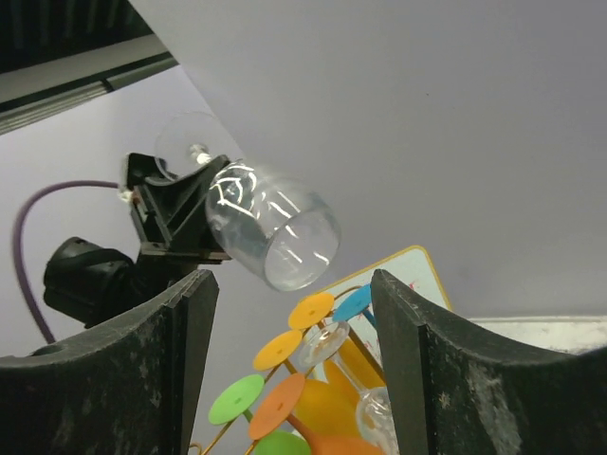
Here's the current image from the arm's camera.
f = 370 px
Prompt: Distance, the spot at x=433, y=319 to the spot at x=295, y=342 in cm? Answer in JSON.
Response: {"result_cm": 40.2}

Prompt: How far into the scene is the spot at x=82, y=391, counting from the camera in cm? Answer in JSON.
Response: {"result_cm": 6.1}

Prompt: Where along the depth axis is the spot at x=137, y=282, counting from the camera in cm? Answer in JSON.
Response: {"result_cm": 34.3}

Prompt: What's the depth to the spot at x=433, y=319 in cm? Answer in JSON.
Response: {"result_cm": 8.9}

